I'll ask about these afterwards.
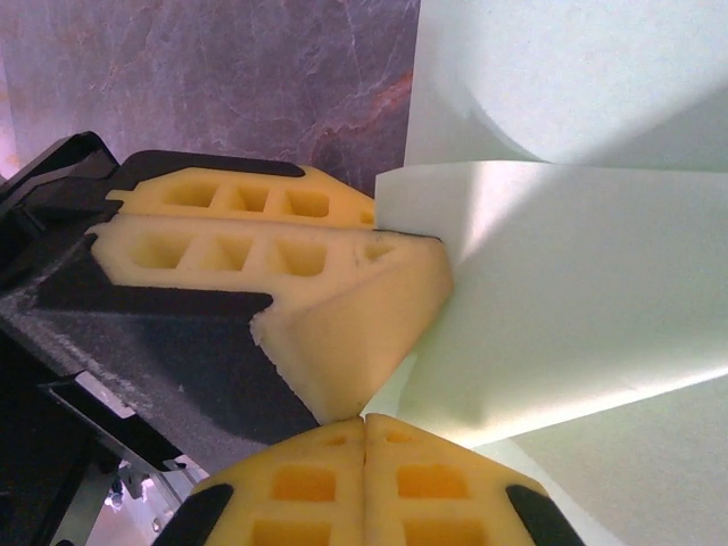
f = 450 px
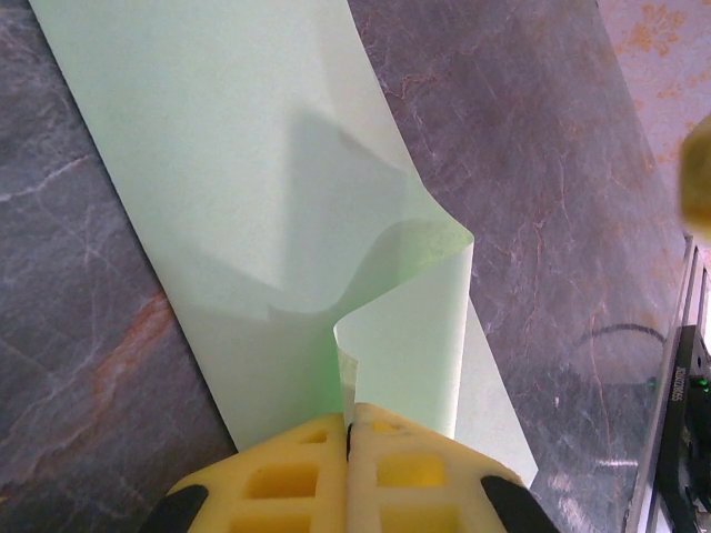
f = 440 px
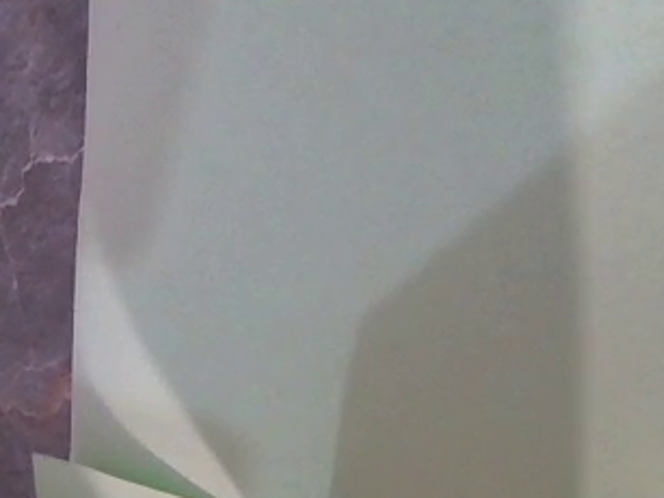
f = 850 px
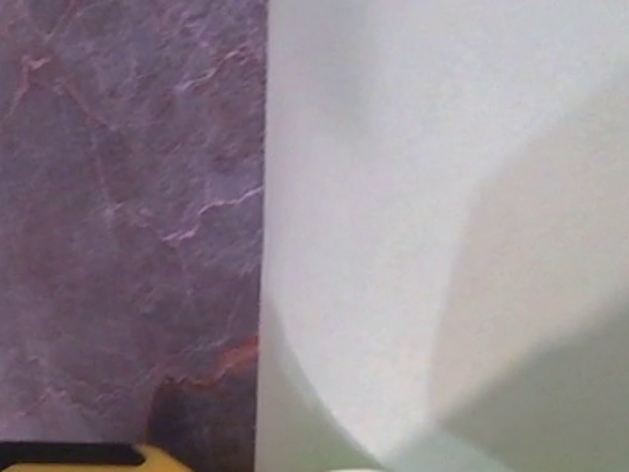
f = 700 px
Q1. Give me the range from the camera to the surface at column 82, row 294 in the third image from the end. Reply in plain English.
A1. Seen from the camera, the surface at column 82, row 294 in the third image from the end lies at a depth of 74 mm.

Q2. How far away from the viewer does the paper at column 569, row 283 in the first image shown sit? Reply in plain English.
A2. The camera sees the paper at column 569, row 283 in the first image shown at a depth of 80 mm.

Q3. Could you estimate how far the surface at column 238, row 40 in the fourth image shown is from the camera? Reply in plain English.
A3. From the lens, the surface at column 238, row 40 in the fourth image shown is about 137 mm away.

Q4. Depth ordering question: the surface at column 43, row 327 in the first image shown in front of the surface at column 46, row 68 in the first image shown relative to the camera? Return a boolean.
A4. True

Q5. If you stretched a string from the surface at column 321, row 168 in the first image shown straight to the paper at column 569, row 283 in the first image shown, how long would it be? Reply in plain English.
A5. The actual distance between the surface at column 321, row 168 in the first image shown and the paper at column 569, row 283 in the first image shown is close to 74 mm.

